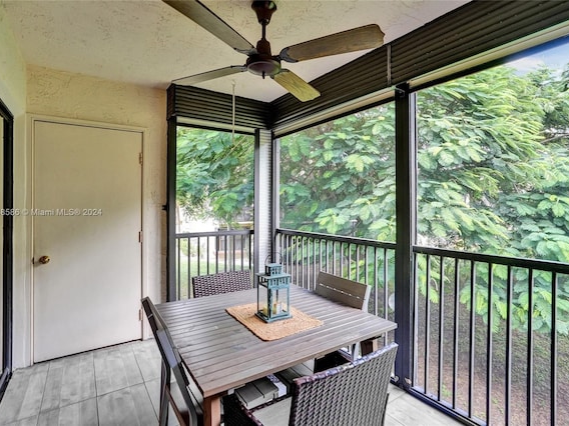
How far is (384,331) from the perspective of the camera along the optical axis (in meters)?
1.56

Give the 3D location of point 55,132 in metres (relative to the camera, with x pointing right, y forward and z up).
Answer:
(-2.05, 2.79, 0.72)

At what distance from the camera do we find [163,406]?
1.66 metres

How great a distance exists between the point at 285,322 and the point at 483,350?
2.44 m

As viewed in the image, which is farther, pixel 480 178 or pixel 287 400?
pixel 480 178

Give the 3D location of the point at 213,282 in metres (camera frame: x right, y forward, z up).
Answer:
(-0.55, 2.38, -0.54)

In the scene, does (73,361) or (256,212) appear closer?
(73,361)

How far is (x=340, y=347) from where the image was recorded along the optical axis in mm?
1402

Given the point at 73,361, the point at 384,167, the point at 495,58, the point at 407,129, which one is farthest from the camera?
the point at 384,167

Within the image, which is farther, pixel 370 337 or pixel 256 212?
pixel 256 212

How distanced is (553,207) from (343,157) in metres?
2.13

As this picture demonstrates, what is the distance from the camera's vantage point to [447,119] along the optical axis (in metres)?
3.05

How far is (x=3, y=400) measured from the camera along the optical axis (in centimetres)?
219

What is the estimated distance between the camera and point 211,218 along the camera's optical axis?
3.60 meters

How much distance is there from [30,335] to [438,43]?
12.9 ft

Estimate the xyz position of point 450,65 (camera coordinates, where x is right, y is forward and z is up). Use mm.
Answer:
(1048, 1882, 932)

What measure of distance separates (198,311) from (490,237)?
8.28 feet

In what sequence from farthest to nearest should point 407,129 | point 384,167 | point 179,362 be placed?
point 384,167, point 407,129, point 179,362

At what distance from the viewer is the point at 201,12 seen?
4.21ft

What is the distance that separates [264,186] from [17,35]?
2478 millimetres

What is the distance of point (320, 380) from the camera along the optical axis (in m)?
0.93

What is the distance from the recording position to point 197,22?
1.37 metres

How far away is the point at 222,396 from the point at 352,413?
0.50 meters
